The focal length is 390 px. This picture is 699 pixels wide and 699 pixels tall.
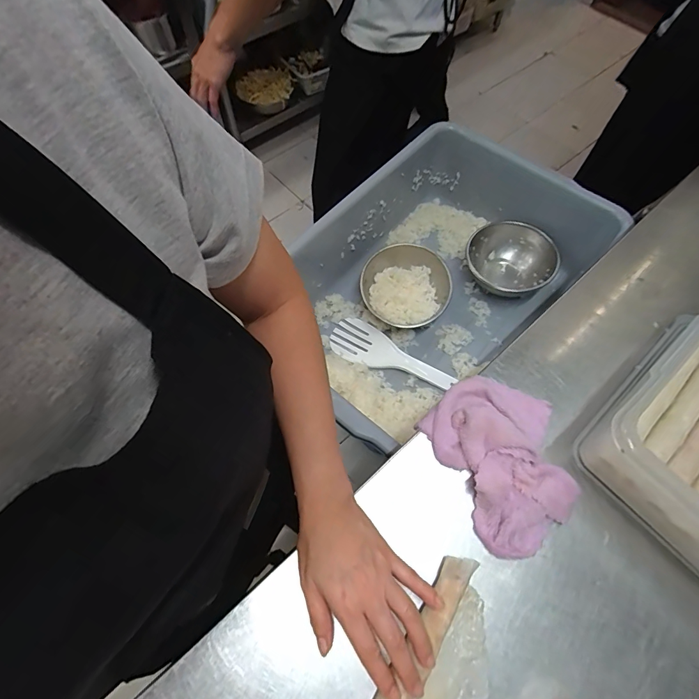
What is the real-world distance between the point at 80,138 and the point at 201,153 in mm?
67

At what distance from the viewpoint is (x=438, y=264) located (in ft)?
2.526

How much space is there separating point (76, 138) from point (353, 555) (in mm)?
332

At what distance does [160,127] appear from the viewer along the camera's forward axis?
0.181 metres

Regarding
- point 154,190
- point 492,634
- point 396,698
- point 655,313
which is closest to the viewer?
point 154,190

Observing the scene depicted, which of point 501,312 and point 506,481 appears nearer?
point 506,481

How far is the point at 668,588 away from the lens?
1.216 feet

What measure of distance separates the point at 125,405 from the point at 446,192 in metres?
0.850

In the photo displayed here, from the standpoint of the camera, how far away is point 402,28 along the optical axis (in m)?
0.673

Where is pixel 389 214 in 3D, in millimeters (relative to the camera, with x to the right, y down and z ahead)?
(82, -277, 804)

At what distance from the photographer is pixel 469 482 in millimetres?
402

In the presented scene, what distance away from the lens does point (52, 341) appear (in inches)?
5.85

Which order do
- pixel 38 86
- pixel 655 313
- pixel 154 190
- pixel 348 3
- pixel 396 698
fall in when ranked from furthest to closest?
pixel 348 3 → pixel 655 313 → pixel 396 698 → pixel 154 190 → pixel 38 86

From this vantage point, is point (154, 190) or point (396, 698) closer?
point (154, 190)

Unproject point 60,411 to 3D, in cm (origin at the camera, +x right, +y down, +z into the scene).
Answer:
(-11.3, 2.4, 15.4)

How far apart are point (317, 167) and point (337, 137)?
0.386ft

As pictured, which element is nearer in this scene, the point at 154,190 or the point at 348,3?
the point at 154,190

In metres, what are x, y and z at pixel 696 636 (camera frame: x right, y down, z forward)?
(0.316, 0.262, 0.357)

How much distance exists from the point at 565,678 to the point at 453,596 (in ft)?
0.386

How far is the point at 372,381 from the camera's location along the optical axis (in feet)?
2.346

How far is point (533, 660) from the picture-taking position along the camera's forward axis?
34.3 centimetres

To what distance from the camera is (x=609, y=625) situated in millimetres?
358

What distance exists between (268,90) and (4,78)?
169.4cm
